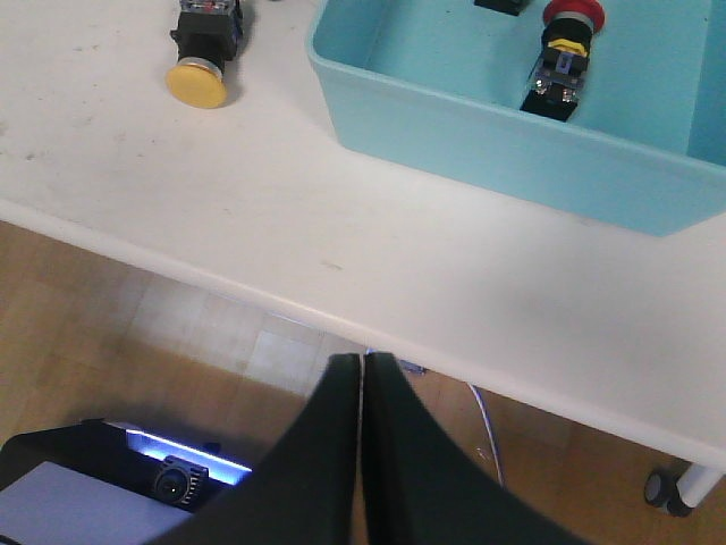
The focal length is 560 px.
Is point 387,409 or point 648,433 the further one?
point 648,433

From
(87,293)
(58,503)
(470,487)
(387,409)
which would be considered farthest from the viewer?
(87,293)

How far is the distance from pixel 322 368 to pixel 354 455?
3.330ft

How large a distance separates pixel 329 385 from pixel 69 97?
0.371 m

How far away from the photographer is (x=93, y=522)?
2.227 feet

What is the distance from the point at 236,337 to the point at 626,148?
934mm

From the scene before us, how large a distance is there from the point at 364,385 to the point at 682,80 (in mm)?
379

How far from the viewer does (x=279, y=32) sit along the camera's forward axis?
1.311 feet

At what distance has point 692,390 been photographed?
1.070 ft

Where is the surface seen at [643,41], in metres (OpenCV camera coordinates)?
(0.195, -0.149, 0.386)

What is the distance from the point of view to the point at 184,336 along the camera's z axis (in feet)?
3.596

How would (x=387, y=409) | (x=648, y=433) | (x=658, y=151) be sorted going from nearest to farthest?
1. (x=387, y=409)
2. (x=658, y=151)
3. (x=648, y=433)

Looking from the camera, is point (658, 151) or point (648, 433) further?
point (648, 433)

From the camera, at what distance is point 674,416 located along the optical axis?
0.322 metres

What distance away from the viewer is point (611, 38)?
15.26 inches

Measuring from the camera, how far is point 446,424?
1121mm

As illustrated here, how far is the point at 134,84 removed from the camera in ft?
1.273

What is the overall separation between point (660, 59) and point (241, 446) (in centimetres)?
92.1

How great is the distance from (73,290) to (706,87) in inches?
43.67

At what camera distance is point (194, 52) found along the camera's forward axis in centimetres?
36.2

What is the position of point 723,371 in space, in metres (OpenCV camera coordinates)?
(0.212, 0.066, 0.329)

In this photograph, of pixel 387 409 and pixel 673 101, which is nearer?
pixel 387 409

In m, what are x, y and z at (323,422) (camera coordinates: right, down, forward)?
(-0.005, 0.025, 0.085)
